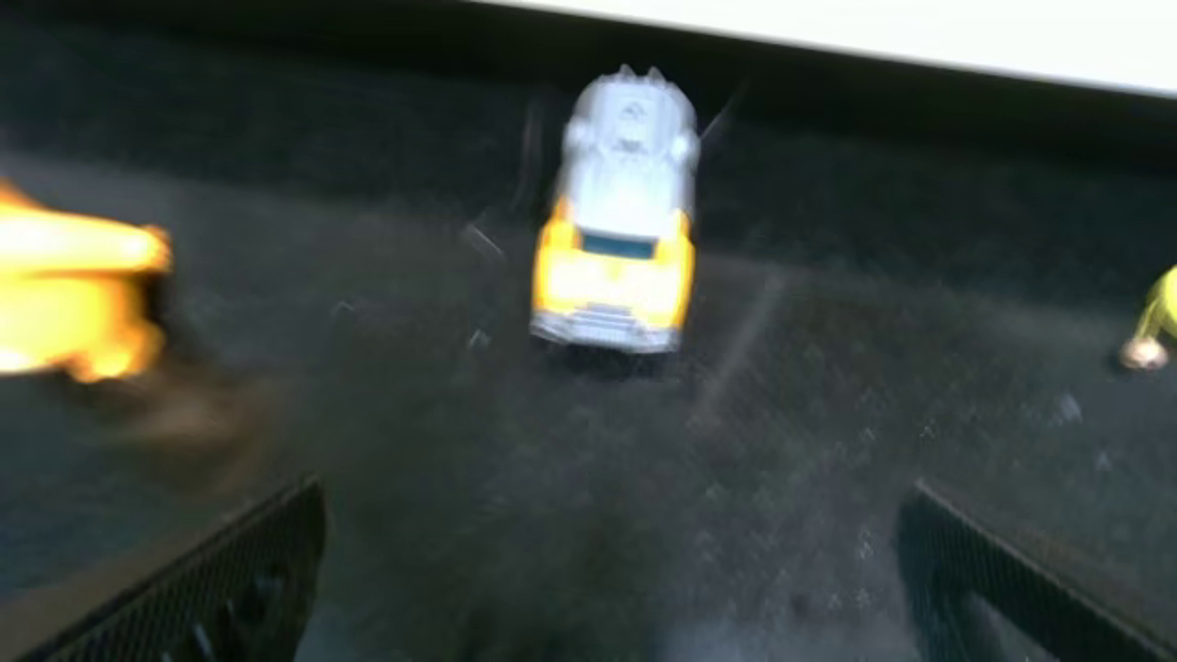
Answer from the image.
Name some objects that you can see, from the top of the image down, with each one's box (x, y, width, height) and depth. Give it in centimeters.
- yellow toy vehicle: [530, 68, 169, 285], 23.0 cm
- small yellow object: [0, 182, 171, 200], 21.3 cm
- small yellow object: [1122, 268, 55, 102], 28.2 cm

